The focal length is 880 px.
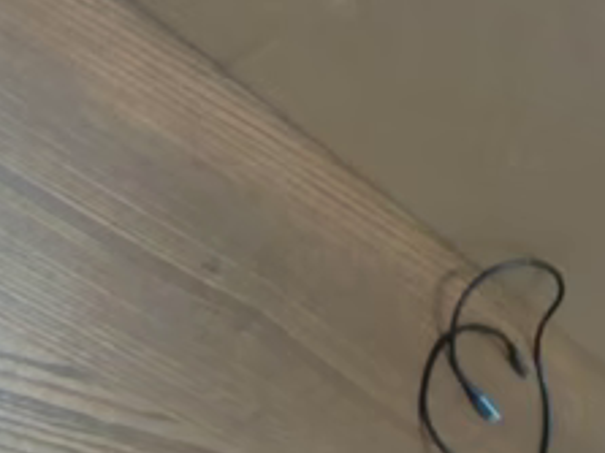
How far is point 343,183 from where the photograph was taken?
731 millimetres

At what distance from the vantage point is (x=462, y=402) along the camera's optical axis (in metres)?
0.78

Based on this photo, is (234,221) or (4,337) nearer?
(4,337)

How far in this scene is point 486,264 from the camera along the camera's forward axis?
83.3cm

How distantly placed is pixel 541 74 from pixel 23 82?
0.33 metres

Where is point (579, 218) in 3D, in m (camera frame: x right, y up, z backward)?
(0.210, 0.004, -0.750)

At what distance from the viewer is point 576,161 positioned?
0.69 meters

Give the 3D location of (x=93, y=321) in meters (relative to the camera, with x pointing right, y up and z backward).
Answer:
(-0.129, -0.058, -0.534)

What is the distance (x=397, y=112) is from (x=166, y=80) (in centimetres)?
17.0

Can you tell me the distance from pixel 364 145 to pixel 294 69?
95 mm

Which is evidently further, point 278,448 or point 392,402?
point 392,402

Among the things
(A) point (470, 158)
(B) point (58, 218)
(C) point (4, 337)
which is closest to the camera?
(C) point (4, 337)

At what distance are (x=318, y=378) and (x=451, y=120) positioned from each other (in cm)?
20.9

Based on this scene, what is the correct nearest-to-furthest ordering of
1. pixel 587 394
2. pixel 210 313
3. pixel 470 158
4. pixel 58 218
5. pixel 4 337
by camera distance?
pixel 4 337, pixel 58 218, pixel 210 313, pixel 470 158, pixel 587 394

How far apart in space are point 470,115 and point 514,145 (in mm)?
43

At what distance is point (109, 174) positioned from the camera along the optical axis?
568 mm

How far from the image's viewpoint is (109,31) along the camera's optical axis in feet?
1.95

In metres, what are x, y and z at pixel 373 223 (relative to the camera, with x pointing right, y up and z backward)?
(0.053, 0.001, -0.748)

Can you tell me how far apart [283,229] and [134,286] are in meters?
0.15

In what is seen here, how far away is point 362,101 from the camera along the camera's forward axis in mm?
672

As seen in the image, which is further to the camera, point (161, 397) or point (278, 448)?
point (278, 448)

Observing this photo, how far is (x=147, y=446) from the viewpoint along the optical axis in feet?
1.78

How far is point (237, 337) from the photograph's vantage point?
616 millimetres
